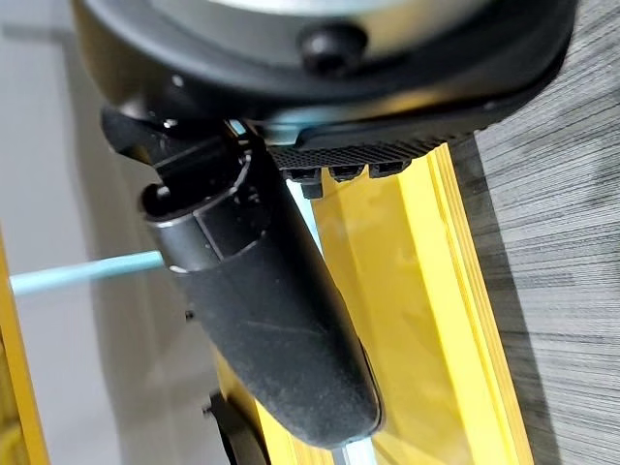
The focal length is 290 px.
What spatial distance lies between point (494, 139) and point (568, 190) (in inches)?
6.83

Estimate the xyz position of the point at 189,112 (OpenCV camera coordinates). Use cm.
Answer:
(-2.1, -2.3, 5.1)

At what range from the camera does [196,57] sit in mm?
43

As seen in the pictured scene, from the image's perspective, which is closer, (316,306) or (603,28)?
(316,306)

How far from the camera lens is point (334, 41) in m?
0.04

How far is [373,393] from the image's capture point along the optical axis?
0.272 ft

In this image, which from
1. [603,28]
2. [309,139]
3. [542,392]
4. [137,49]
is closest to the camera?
[137,49]

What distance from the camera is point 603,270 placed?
0.52m

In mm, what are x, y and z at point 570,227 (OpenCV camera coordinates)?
(492, -30, 553)

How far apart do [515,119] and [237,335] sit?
0.73 meters

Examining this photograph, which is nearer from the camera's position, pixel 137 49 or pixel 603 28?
pixel 137 49

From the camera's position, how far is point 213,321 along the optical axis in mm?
62

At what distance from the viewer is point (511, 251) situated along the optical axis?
0.65 m

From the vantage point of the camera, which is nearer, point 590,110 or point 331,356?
point 331,356

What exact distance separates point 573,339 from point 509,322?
4.72 inches

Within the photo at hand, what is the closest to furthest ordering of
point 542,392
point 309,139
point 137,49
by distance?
point 137,49
point 309,139
point 542,392

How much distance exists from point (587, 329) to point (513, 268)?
0.17 m

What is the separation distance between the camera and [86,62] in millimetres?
49

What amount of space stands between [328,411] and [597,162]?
670 millimetres

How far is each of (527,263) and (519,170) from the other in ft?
0.65

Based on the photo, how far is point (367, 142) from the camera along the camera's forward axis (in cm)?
6.7

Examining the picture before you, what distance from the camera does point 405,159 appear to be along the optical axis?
0.281 feet

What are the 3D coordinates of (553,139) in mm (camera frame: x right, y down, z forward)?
(452, -193, 542)
